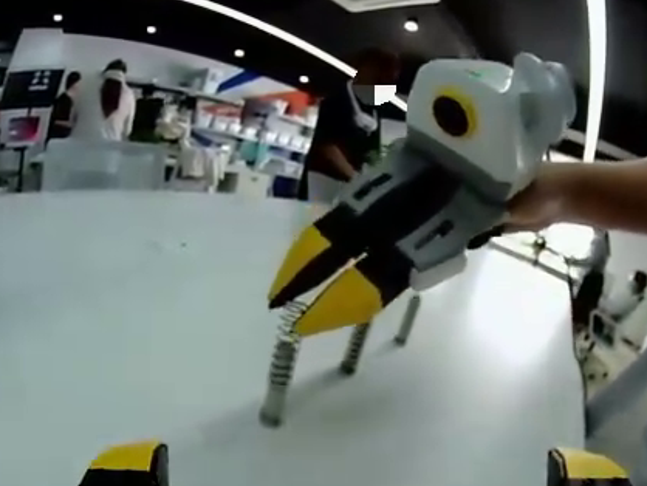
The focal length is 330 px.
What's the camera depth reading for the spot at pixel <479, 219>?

About 0.164 m.

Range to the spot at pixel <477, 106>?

About 0.133 m.

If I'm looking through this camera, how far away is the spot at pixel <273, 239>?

About 0.678 m.

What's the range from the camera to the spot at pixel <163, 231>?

About 0.558 m.

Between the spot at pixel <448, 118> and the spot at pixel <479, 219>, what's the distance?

About 0.057 m.

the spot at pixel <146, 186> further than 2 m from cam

No.

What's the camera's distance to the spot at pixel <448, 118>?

About 0.151 m.

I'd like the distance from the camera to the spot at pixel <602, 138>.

About 3.213 m.

